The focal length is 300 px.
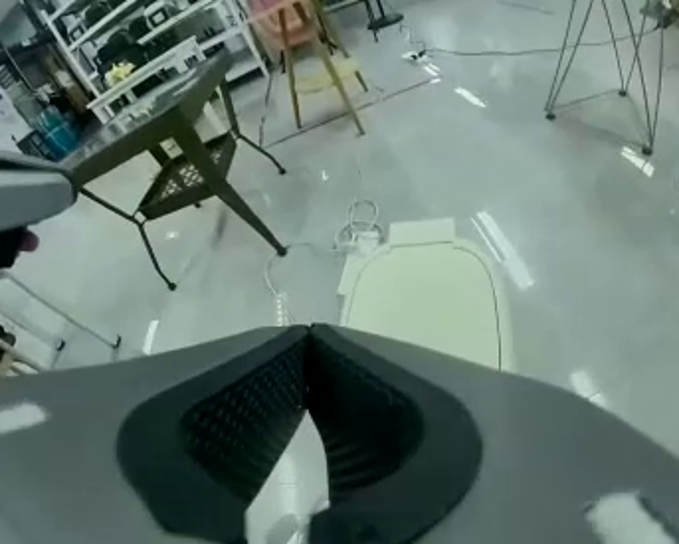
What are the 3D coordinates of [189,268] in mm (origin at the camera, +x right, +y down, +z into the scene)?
(-657, 8, 1241)

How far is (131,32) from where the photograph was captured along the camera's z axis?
2004 mm

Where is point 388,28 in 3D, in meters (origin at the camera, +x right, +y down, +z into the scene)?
(0.551, -2.306, 2.246)

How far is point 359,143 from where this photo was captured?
1.322 metres

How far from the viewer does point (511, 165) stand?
3.087 ft

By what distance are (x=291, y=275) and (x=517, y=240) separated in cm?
71.1

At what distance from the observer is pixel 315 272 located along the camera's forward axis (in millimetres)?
996

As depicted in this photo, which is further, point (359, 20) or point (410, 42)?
point (359, 20)

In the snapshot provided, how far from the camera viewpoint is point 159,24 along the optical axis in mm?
1980

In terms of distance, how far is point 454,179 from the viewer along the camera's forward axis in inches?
39.55

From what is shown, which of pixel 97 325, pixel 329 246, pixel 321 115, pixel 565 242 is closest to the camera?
pixel 565 242

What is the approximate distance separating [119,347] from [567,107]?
6.962 ft

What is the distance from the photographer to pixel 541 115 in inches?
39.32

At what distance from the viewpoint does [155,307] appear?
1.171 metres

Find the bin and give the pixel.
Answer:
(422, 295)

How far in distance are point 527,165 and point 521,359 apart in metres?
0.654

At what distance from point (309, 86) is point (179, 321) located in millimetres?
1250

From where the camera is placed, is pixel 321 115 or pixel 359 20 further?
pixel 359 20
